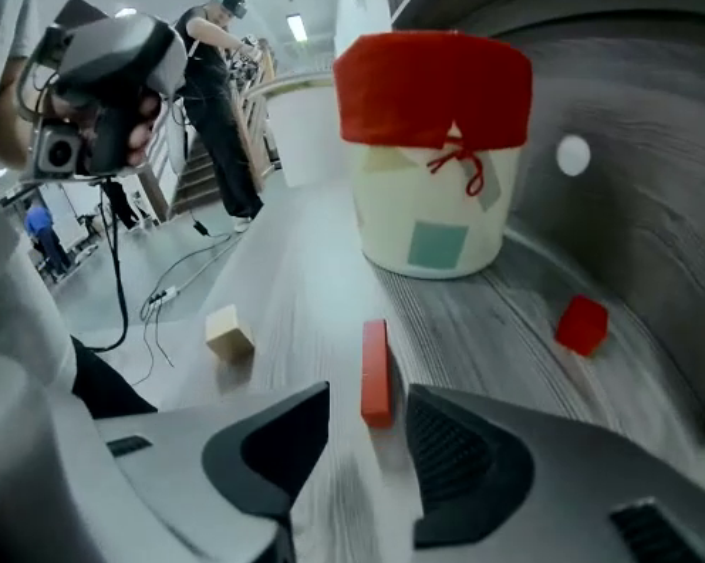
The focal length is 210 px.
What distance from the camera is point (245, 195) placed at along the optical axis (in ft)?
4.25

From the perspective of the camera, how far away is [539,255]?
0.20 meters

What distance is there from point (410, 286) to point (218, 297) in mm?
212

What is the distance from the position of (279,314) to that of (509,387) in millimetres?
193

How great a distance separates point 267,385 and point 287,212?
319 mm

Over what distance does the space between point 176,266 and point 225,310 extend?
151.4cm

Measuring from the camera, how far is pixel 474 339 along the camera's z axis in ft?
0.47

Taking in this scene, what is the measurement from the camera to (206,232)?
151.8 cm

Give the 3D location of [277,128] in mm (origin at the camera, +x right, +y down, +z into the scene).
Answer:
(-296, -580, 695)

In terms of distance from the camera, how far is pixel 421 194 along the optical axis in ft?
0.47

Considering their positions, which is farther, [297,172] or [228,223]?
[228,223]

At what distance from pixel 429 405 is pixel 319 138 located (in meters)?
0.90

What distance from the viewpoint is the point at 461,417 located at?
2.42 inches

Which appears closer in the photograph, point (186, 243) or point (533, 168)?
point (533, 168)

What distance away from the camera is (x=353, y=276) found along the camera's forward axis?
0.22m

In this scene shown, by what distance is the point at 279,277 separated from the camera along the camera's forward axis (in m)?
0.24

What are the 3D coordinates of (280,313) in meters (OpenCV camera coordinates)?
(-0.067, 0.030, 0.197)

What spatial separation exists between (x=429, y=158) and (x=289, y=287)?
17.7 cm

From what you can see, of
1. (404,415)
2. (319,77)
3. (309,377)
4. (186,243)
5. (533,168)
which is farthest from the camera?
(186,243)

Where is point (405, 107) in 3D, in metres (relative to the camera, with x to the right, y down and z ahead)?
(0.032, -0.110, 0.109)

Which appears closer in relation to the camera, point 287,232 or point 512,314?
point 512,314

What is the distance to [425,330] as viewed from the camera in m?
0.16

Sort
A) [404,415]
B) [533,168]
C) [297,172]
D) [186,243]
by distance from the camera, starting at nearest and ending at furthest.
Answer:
[404,415] → [533,168] → [297,172] → [186,243]
